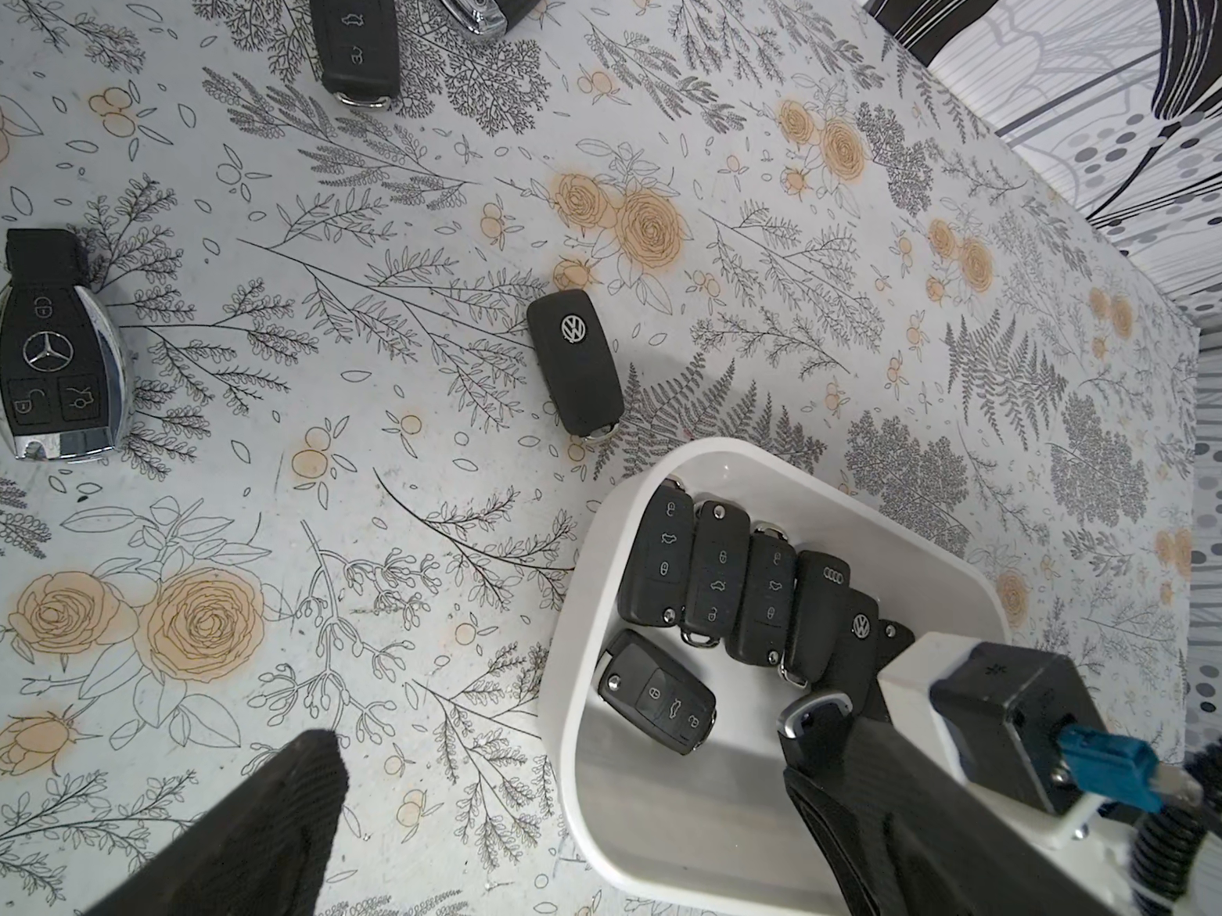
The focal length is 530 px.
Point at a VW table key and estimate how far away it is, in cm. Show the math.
Location: (574, 368)
Edges: (542, 378), (611, 351)
Size in the image = √((611 − 542)² + (378 − 351)²) = 74 px
Physical size ≈ 3.6 cm
Depth = focal length × physical size / size in the image = 530 × 3.6 / 74 = 25.8 cm
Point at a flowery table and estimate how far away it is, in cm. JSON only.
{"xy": [232, 547], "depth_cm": 20.4}
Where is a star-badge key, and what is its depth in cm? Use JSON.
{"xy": [54, 360], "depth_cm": 17.6}
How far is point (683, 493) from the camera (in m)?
0.27
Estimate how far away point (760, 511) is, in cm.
28.3
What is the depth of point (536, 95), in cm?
27.1
